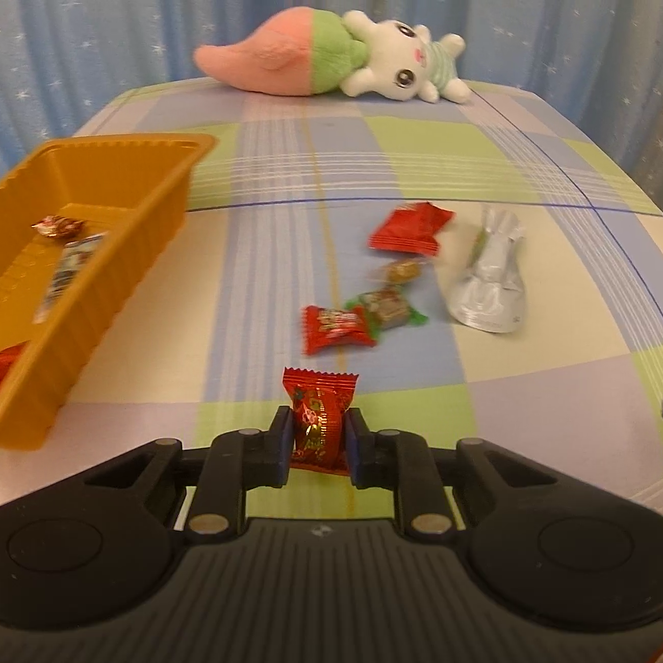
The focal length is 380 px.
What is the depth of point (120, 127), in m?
0.429
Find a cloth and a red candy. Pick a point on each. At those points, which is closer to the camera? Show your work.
Cloth: pixel (535, 409), depth: about 19.3 cm
Red candy: pixel (319, 419), depth: about 15.1 cm
Comparison: 15.1 < 19.3
Closer: red candy
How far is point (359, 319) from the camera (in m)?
0.217
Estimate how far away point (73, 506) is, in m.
0.056
